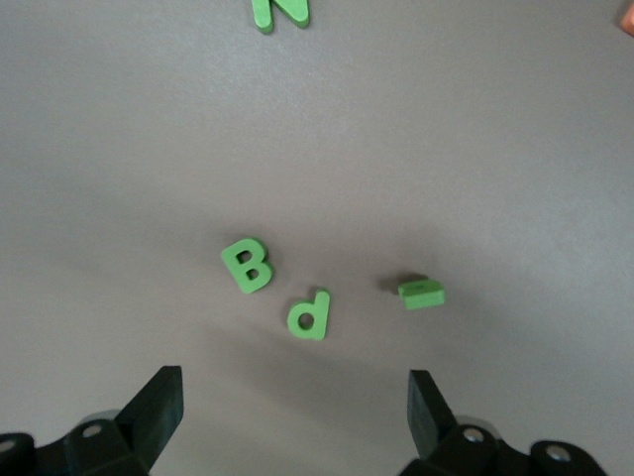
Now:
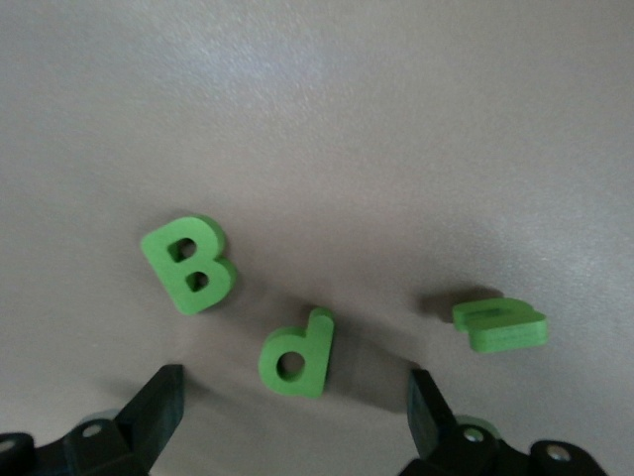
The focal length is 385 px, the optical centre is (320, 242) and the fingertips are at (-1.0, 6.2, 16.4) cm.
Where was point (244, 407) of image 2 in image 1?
[279, 347]
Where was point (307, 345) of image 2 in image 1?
[314, 309]
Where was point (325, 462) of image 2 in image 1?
[327, 379]
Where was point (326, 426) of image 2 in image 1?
[327, 357]
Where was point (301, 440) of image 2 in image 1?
[312, 366]
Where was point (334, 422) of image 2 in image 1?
[331, 355]
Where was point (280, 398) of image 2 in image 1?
[300, 340]
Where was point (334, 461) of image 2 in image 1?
[332, 378]
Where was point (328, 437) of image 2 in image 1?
[328, 364]
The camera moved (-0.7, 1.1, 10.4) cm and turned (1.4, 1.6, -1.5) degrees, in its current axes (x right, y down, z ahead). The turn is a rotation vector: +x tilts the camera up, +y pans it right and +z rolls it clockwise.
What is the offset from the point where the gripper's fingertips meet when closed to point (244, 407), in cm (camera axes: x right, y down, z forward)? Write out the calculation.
Match in image 1: (279, 347)
Lens distortion: small
Corrected for the turn = (279, 347) rotated by (-1.4, -1.6, 1.5) degrees = (265, 356)
Shift in y = 356 - 407 = -51 px
Pixels from centre = 356 - 242 = 114 px
Depth = (focal length * move down - pixels from centre * move ahead) / shift = (385 * 1.1 - 114 * 10.4) / (-51) = (423.5 - 1185.6) / (-51) = -762.1 / (-51) = 14.9 cm
Right of the camera = (x - centre x) * depth / focal length = (244 - 320) * 14.9 / 385 = -2.9 cm
Down from the camera = (y - centre y) * depth / focal length = (407 - 242) * 14.9 / 385 = 6.4 cm
From the fingertips = (right, down, depth) - fingertips = (-2.9, 6.4, 14.9) - (-1.0, 6.2, 16.4) = (-1.9, 0.2, -1.5) cm
If I closed now, would that point be between the fingertips? yes
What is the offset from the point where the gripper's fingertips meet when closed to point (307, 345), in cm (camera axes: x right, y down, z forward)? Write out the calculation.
Match in image 1: (314, 309)
Lens distortion: small
Corrected for the turn = (314, 309) rotated by (-1.4, -1.6, 1.5) degrees = (301, 318)
Shift in y = 318 - 345 = -27 px
Pixels from centre = 318 - 242 = 76 px
Depth = (focal length * move down - pixels from centre * move ahead) / shift = (385 * 1.1 - 76 * 10.4) / (-27) = (423.5 - 790.4) / (-27) = -366.9 / (-27) = 13.6 cm
Right of the camera = (x - centre x) * depth / focal length = (307 - 320) * 13.6 / 385 = -0.5 cm
Down from the camera = (y - centre y) * depth / focal length = (345 - 242) * 13.6 / 385 = 3.6 cm
From the fingertips = (right, down, depth) - fingertips = (-0.5, 3.6, 13.6) - (-1.0, 6.2, 16.4) = (0.5, -2.6, -2.8) cm
If I closed now, would that point be between the fingertips? no
